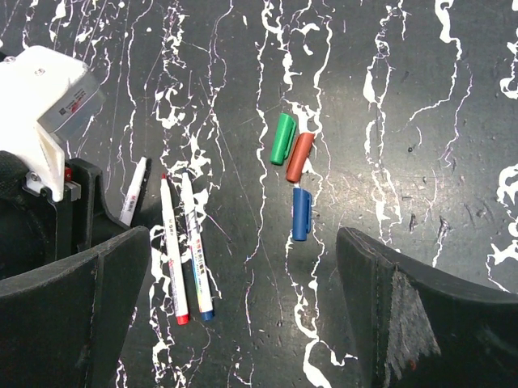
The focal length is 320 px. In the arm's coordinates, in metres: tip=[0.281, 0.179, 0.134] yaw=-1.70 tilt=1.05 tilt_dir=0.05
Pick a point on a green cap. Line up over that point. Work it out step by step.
Green cap: at (286, 127)
Where the gripper would land: (289, 236)
Gap right in the image ≈ 0.002 m
Gap up in the image ≈ 0.090 m
Image right, in the arm's axes = (cos(yaw), sin(yaw)) = (cos(-1.70), sin(-1.70)) = (-0.129, -0.992)
Image up, in the arm's axes = (-sin(yaw), cos(yaw)) = (0.992, -0.129)
Move = gap right * image right + gap up * image up = 0.002 * (-0.129, -0.992) + 0.090 * (0.992, -0.129) = (0.089, -0.014) m
Goal = tip + move = (0.281, 0.179) + (0.089, -0.014) = (0.370, 0.165) m
Length of the move = sqrt(0.089^2 + (-0.014)^2) = 0.090 m
Lined up to begin with (within 0.02 m)? 0.090 >= 0.02, so no
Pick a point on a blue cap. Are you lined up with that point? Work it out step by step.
Blue cap: at (303, 198)
Where the gripper would land: (289, 236)
Gap right in the image ≈ 0.014 m
Gap up in the image ≈ 0.030 m
Image right, in the arm's axes = (cos(yaw), sin(yaw)) = (cos(-1.70), sin(-1.70)) = (-0.129, -0.992)
Image up, in the arm's axes = (-sin(yaw), cos(yaw)) = (0.992, -0.129)
Move = gap right * image right + gap up * image up = 0.014 * (-0.129, -0.992) + 0.030 * (0.992, -0.129) = (0.028, -0.018) m
Goal = tip + move = (0.281, 0.179) + (0.028, -0.018) = (0.309, 0.161) m
Length of the move = sqrt(0.028^2 + (-0.018)^2) = 0.033 m
Lined up (within 0.02 m)? 0.033 >= 0.02, so no
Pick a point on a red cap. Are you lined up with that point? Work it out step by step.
Red cap: at (182, 319)
Where the gripper would land: (289, 236)
Gap right in the image ≈ -0.091 m
Gap up in the image ≈ -0.069 m
Image right, in the arm's axes = (cos(yaw), sin(yaw)) = (cos(-1.70), sin(-1.70)) = (-0.129, -0.992)
Image up, in the arm's axes = (-sin(yaw), cos(yaw)) = (0.992, -0.129)
Move = gap right * image right + gap up * image up = -0.091 * (-0.129, -0.992) + (-0.069) * (0.992, -0.129) = (-0.057, 0.099) m
Goal = tip + move = (0.281, 0.179) + (-0.057, 0.099) = (0.224, 0.278) m
Length of the move = sqrt((-0.057)^2 + 0.099^2) = 0.114 m
Lined up (within 0.02 m)? 0.114 >= 0.02, so no
